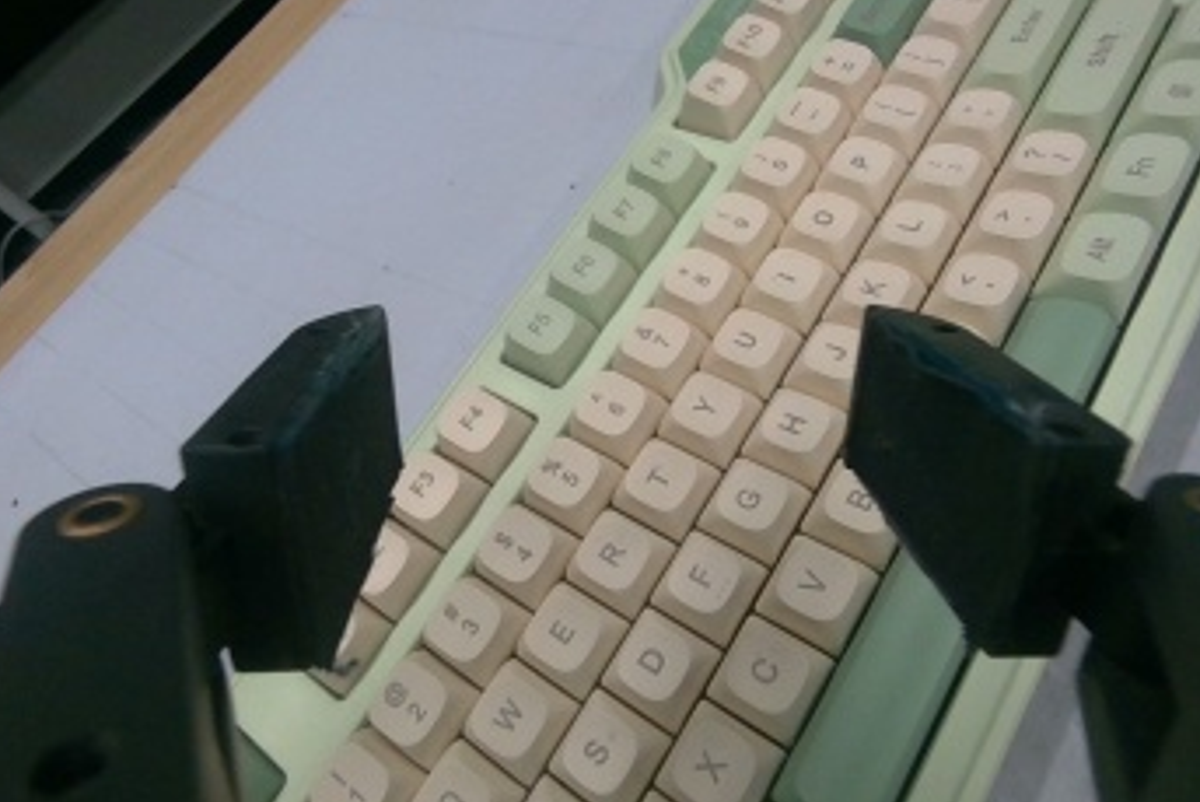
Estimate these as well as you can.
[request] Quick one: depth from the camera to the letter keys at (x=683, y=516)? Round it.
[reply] 16 cm.
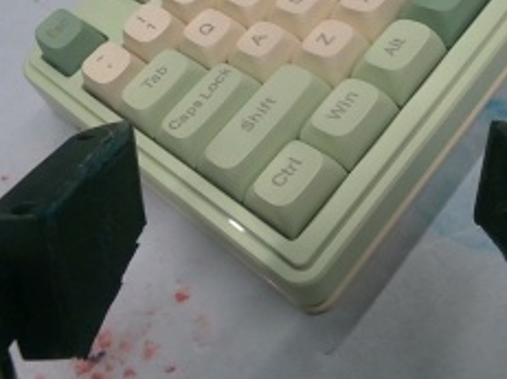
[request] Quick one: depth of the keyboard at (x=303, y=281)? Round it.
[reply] 12 cm.
